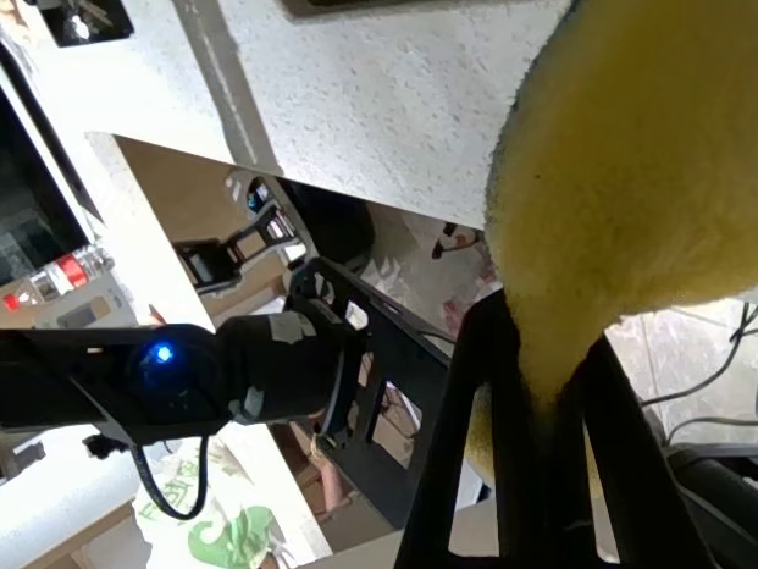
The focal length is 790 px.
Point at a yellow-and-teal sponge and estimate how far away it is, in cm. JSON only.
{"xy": [658, 155], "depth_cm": 10.2}
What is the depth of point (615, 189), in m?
0.102
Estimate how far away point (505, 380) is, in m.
0.109
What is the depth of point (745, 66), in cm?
10.4
